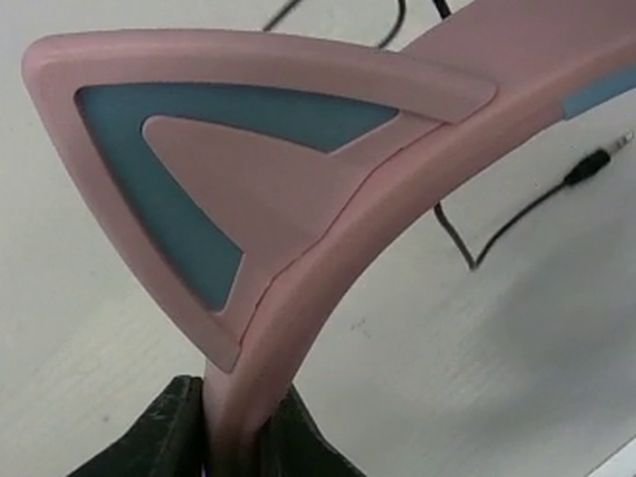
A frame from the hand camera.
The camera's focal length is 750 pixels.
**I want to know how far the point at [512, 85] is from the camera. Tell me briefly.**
The camera is 9.5 centimetres from the point at [512, 85].

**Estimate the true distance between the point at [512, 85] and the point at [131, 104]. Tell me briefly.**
~4.6 centimetres

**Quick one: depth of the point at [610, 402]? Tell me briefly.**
It's about 33.9 centimetres away.

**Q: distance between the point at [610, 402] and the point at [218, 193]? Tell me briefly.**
Best guess: 29.1 centimetres.

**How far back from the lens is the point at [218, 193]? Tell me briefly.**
9.9 centimetres.

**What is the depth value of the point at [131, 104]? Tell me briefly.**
Roughly 9.0 centimetres from the viewpoint.

